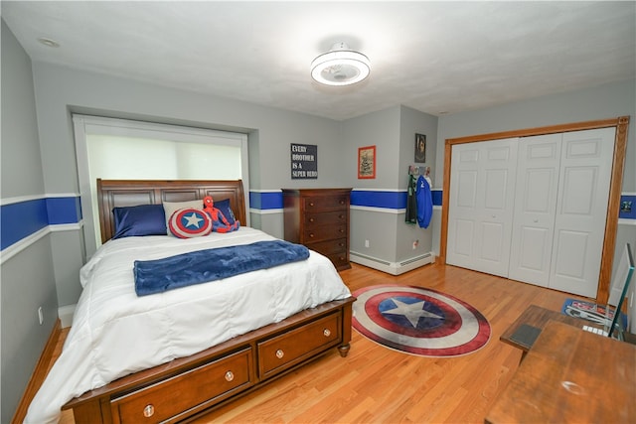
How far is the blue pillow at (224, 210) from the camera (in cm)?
323.4
